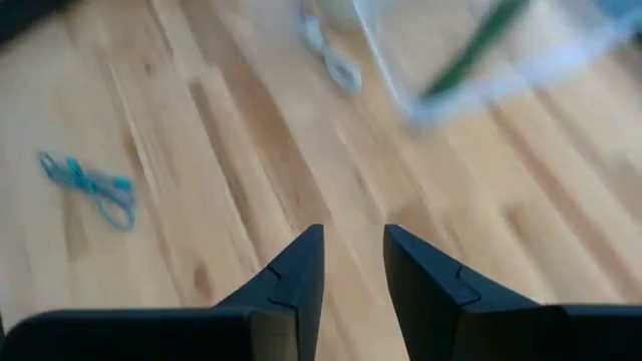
Which is the closer of the two, the point at (x=497, y=118) or the point at (x=33, y=86)? -> The closer one is the point at (x=497, y=118).
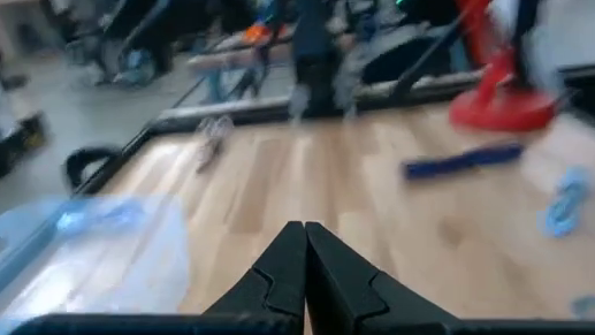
Which is the closer of the two, the point at (x=175, y=265) or the point at (x=39, y=180)? -> The closer one is the point at (x=175, y=265).
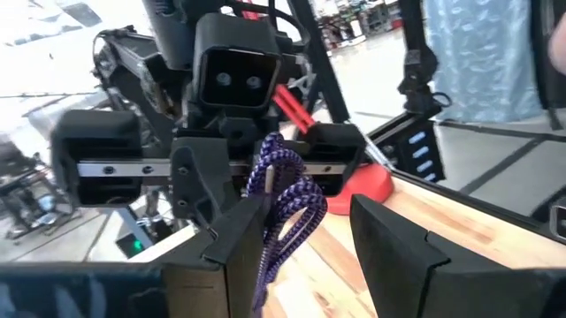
Which is the closer of the two, the point at (x=517, y=176) or the point at (x=210, y=159)? -> The closer one is the point at (x=210, y=159).
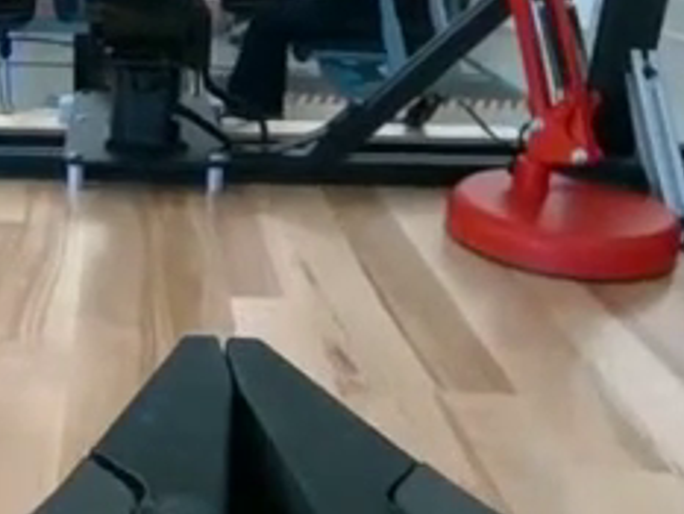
Which is the closer of the two, the point at (x=189, y=309) or the point at (x=479, y=101)? -> The closer one is the point at (x=189, y=309).
